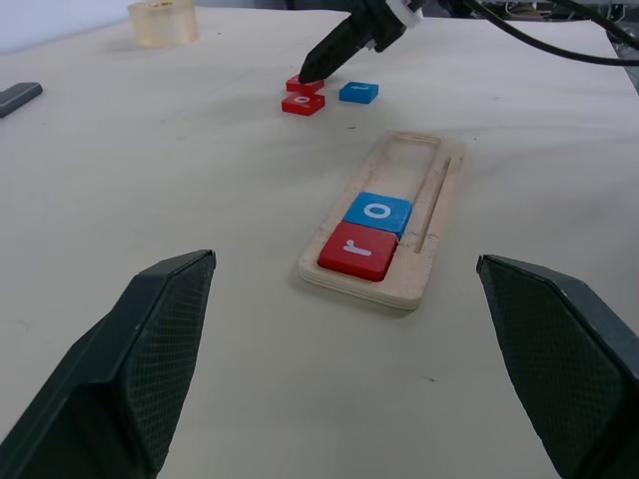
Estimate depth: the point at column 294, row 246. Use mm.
201 millimeters.
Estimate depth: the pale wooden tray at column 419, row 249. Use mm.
184 millimeters.
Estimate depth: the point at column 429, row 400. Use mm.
129 millimeters.
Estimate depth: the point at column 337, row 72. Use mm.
413 millimeters.
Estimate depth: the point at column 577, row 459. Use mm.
64 millimeters.
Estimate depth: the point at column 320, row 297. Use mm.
173 millimeters.
